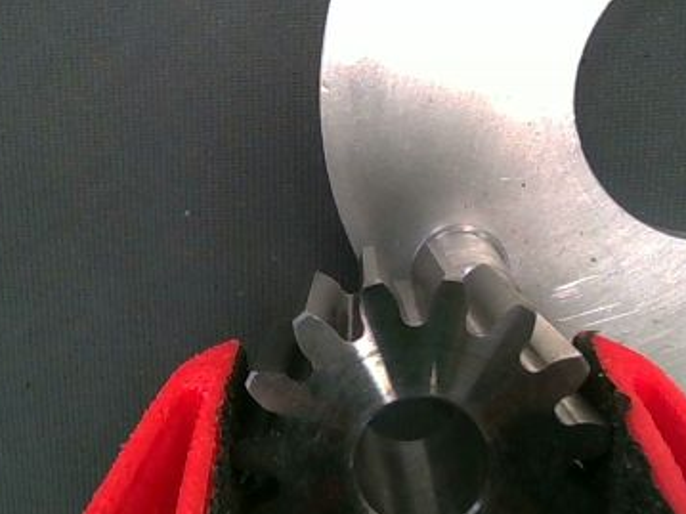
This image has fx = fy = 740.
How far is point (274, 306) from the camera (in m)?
0.139
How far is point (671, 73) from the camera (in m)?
0.129
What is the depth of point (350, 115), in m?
0.127
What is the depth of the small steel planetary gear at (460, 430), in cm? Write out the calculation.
Physical span ≈ 3.6 cm
Opposite edges: (276, 501), (579, 385)
Span in pixels = √((579 − 276)² + (501 − 385)²) = 324 px
Distance = focal length × physical span / span in pixels = 740 × 3.6 / 324 = 8.2 cm
